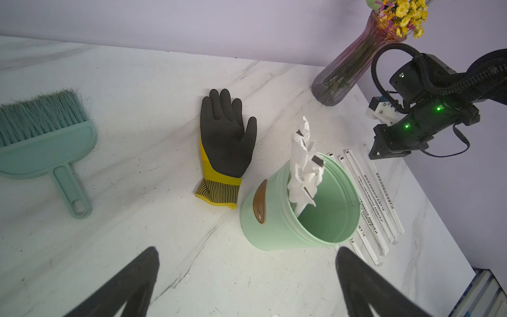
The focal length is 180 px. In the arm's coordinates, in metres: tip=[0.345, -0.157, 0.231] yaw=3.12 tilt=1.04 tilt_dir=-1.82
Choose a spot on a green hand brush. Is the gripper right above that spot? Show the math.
Green hand brush: pixel (48, 133)
Where the gripper would land: (200, 263)
Offset right in the image ≈ -0.238 m
Offset up in the image ≈ 0.153 m
Image right, in the arm's axes = (cos(yaw), sin(yaw)) = (cos(3.12), sin(3.12)) = (-1.000, 0.022)
Image up, in the arm's axes = (-sin(yaw), cos(yaw)) = (-0.022, -1.000)
Move = offset right × image right + offset up × image up = -0.238 × (-1.000, 0.022) + 0.153 × (-0.022, -1.000) = (0.235, -0.158) m
New position = tip + move = (0.345, -0.157) + (0.235, -0.158) = (0.580, -0.315) m
Length of the move = √(0.235² + (-0.158)²) = 0.283 m
Lined up (within 0.02 m)? 0.283 ≥ 0.02, so no
